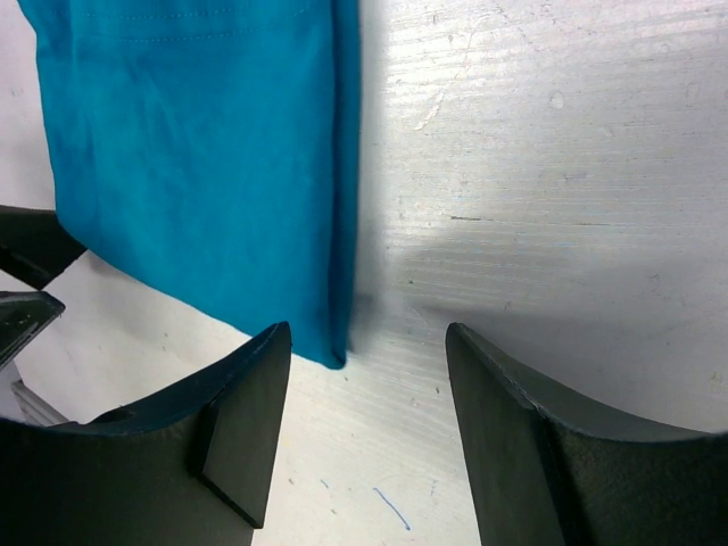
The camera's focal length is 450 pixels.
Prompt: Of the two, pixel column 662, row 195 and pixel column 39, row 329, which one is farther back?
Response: pixel column 39, row 329

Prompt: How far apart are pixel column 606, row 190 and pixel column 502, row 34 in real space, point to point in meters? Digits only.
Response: 0.047

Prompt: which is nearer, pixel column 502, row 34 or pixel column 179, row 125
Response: pixel column 502, row 34

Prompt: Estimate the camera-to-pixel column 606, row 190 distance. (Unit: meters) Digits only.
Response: 0.110

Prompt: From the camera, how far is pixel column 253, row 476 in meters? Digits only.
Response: 0.104

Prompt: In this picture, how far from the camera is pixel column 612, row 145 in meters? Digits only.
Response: 0.106

